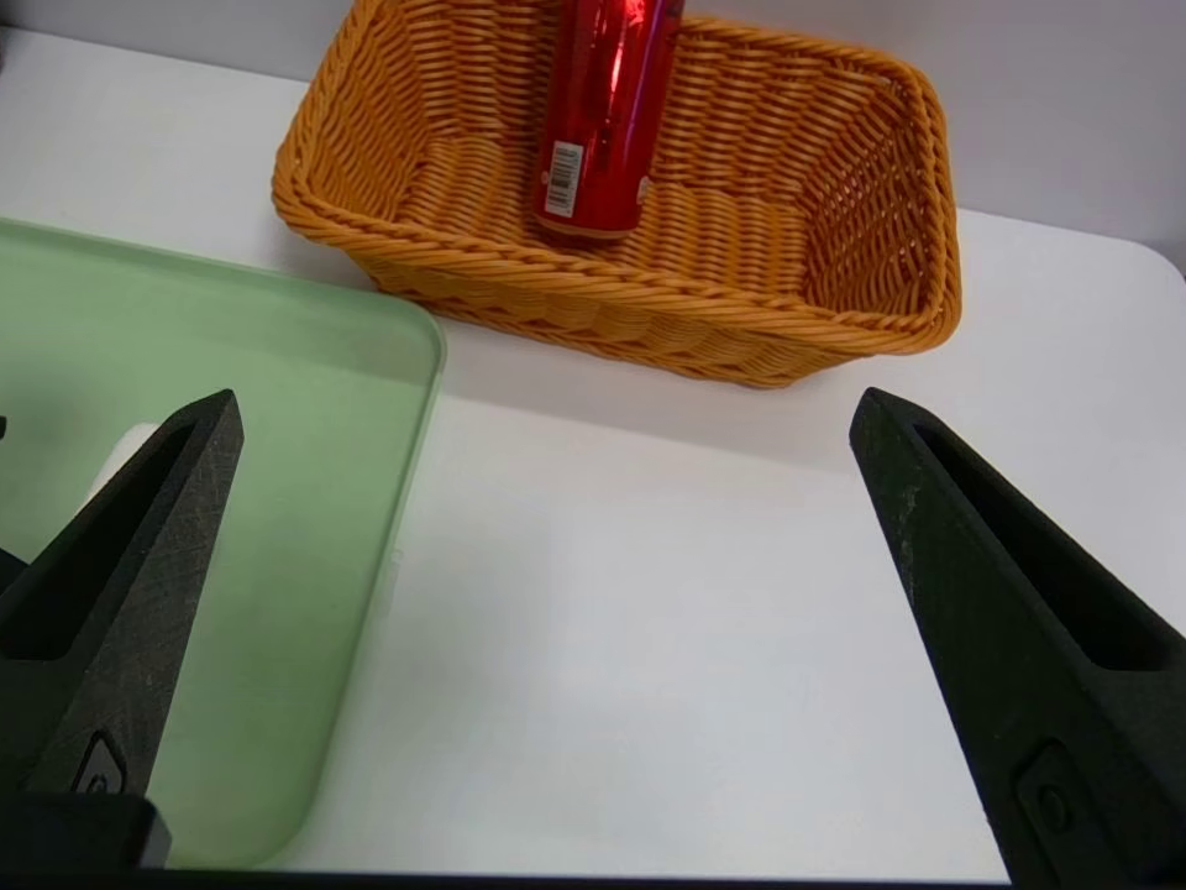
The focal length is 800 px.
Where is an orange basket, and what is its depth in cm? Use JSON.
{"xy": [790, 333], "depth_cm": 32.0}
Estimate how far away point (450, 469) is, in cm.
37.6
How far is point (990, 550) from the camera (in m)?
0.082
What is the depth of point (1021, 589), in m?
0.077
